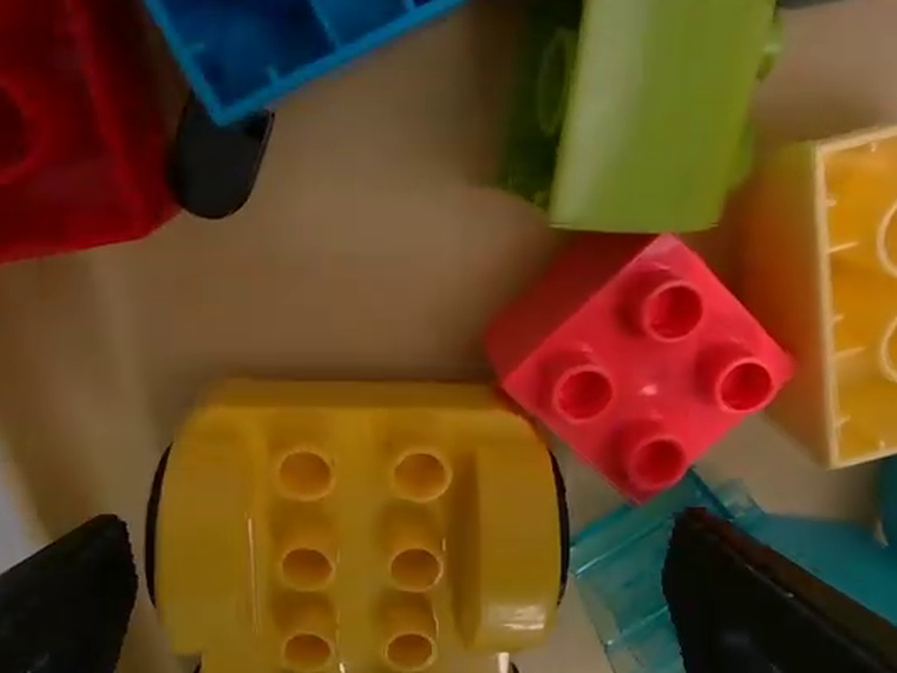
**Does a tool sliding straight from the green block at (x=661, y=89) to the yellow block at (x=866, y=307) move toward the image's left edge?
Options: yes | no**
no

**Is the small red block at (x=636, y=364) farther from the left or right edge of the photo?
Options: left | right**
left

**If I stand where the camera is, which way do I move my hand to go from the green block at (x=661, y=89) to the yellow block at (x=866, y=307), right or left?
Options: left | right**
right

**From the camera's view, does putting your hand on the left side of the blue block at (x=303, y=4) and pushing move the blue block at (x=303, y=4) toward the small red block at (x=636, y=364)?
Options: no | yes**
yes

